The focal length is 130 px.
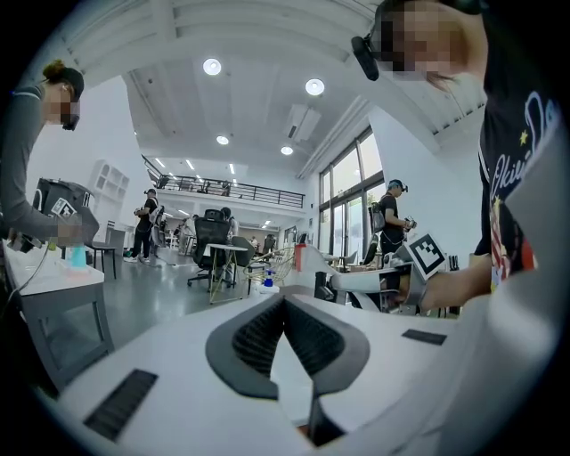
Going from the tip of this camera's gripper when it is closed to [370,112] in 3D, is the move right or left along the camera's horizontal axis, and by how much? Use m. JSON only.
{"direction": "right", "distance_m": 2.371}

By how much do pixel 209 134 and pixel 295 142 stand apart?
384.4 cm

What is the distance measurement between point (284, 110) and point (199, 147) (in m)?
4.447

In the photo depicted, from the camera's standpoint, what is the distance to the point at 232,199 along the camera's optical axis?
5.691 m

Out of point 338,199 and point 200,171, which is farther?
point 200,171

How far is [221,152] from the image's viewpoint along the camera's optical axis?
5.960 m

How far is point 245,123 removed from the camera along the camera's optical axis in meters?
4.539

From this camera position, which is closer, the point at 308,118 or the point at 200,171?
the point at 308,118

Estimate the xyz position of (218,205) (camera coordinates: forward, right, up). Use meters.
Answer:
(5.565, -2.828, 0.882)

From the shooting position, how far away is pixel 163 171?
6.614 m

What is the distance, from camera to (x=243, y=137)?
205.18 inches

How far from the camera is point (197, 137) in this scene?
4.967m

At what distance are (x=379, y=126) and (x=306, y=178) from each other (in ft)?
14.242

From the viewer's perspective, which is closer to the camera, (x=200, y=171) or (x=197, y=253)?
(x=197, y=253)

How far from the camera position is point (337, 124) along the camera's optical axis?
3427 mm

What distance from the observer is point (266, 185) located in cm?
655.7

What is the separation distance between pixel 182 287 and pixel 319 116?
5609 millimetres

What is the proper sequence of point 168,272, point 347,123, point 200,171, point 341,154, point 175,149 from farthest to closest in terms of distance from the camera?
1. point 200,171
2. point 175,149
3. point 341,154
4. point 347,123
5. point 168,272

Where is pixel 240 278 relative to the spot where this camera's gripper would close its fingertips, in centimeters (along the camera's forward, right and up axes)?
(237.2, -85.2, -99.4)

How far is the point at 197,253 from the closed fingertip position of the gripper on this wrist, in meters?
1.970

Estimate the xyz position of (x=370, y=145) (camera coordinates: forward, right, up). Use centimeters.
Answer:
(310.5, 250.9, 227.7)

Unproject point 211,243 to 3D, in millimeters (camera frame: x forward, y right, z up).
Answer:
(1700, -972, -250)

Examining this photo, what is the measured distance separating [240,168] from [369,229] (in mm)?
6704

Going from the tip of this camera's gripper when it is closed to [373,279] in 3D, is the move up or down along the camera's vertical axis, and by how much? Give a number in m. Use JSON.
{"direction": "down", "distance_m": 0.024}

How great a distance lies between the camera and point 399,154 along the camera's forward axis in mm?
2020

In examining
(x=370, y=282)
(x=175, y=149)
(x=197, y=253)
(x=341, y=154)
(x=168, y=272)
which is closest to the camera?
(x=370, y=282)

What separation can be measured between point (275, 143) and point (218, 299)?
20.058 feet
